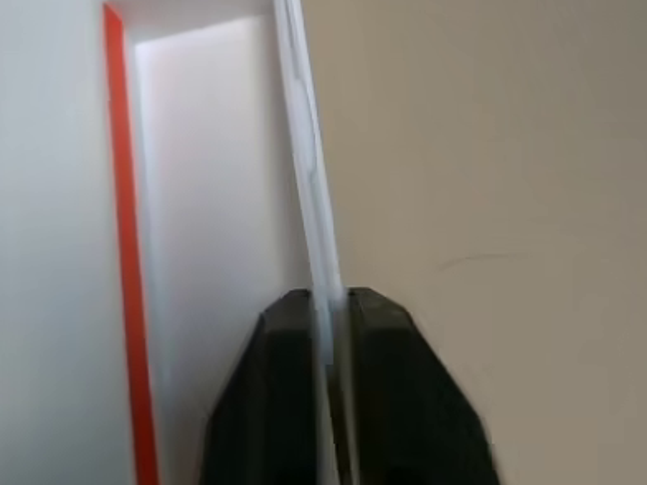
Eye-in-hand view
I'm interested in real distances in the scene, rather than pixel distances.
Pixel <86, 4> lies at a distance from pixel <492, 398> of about 12.1 centimeters.
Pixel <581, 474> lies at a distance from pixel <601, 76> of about 8.5 centimeters.
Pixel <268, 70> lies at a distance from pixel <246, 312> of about 5.4 centimeters.
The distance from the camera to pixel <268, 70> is 14.4 centimeters.
